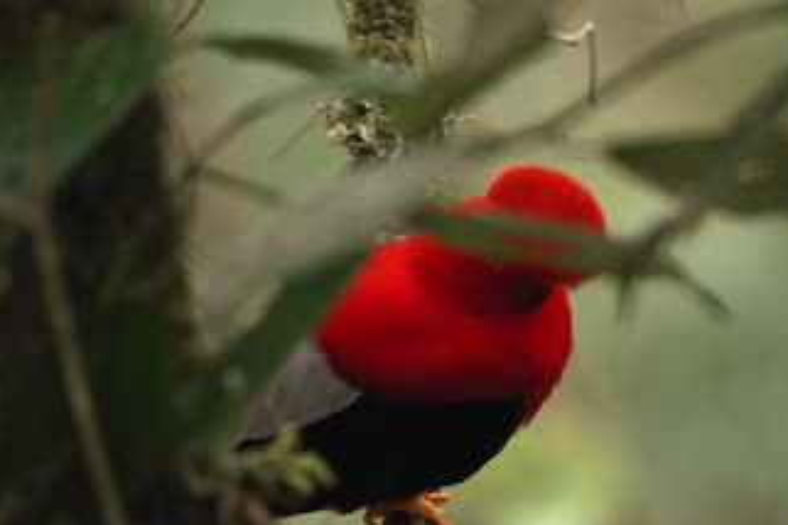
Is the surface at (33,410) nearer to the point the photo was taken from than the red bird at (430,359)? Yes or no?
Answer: Yes.
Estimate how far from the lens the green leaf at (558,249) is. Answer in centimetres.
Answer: 93.4
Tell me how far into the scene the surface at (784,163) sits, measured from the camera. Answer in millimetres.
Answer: 946
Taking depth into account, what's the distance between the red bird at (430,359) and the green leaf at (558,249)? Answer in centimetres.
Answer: 57.2
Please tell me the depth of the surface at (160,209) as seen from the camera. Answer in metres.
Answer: 0.973
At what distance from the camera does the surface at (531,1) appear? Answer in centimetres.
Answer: 89.9
